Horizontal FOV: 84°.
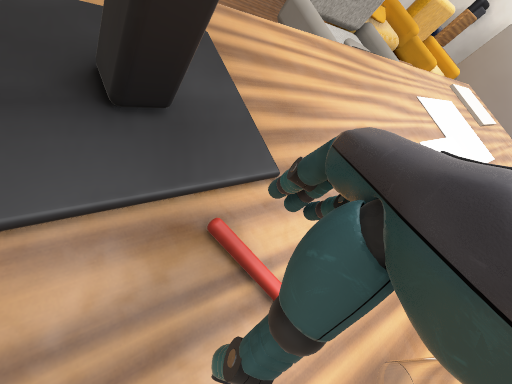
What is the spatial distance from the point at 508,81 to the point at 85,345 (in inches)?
162.96

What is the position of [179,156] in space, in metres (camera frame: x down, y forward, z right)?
(-0.034, 0.269, -0.073)

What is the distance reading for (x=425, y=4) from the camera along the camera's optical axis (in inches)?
97.18

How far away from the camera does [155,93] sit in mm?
256

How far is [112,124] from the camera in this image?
9.73 inches

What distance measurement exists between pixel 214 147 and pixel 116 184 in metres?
0.109

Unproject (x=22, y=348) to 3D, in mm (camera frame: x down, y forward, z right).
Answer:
(90, 162, -134)

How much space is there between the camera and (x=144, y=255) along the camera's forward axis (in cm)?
22.2

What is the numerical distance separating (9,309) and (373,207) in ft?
0.686

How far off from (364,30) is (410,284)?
2.207 m

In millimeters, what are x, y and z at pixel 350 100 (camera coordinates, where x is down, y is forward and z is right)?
(-189, 584, 196)

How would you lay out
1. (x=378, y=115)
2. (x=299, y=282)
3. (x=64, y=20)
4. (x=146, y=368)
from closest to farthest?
(x=299, y=282)
(x=146, y=368)
(x=64, y=20)
(x=378, y=115)

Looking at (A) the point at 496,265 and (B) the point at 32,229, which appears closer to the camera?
(A) the point at 496,265

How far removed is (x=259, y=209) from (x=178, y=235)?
9.7 cm

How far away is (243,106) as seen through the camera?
0.360 metres

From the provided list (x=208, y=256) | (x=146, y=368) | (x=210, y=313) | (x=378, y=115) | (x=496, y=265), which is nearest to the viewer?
(x=496, y=265)

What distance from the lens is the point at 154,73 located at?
235 millimetres

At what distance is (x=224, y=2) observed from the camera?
2.082m

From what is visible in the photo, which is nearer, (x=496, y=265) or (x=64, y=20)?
(x=496, y=265)

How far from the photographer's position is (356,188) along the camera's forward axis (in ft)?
0.311

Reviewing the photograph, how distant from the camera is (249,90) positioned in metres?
0.405

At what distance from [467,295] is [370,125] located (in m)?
0.585

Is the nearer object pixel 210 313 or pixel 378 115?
pixel 210 313
